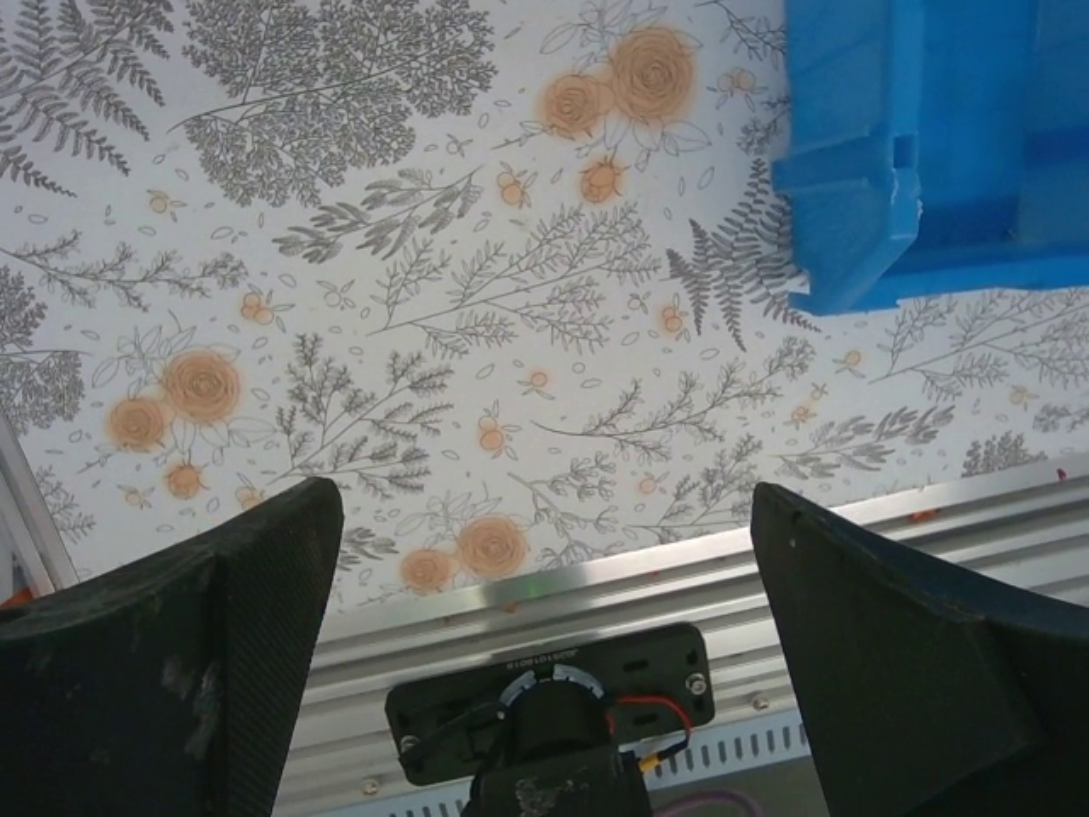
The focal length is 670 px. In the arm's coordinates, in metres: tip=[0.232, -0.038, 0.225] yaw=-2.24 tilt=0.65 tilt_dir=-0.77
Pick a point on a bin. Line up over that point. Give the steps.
Bin: at (936, 154)
Spot straight below the gripper: (517, 356)
Gap right in the image ~ 0.221 m
Gap up in the image ~ 0.104 m
Image right, in the arm's axes = (cos(yaw), sin(yaw)) = (cos(-2.24), sin(-2.24)) = (-0.620, -0.784)
Image up, in the arm's axes = (-sin(yaw), cos(yaw)) = (0.784, -0.620)
Move = gap right * image right + gap up * image up = 0.221 * (-0.620, -0.784) + 0.104 * (0.784, -0.620) = (-0.055, -0.238) m
New position = tip + move = (0.232, -0.038) + (-0.055, -0.238) = (0.177, -0.276) m
Length of the move = sqrt((-0.055)**2 + (-0.238)**2) = 0.244 m
Lined up already (within 0.02 m)? 0.244 >= 0.02, so no
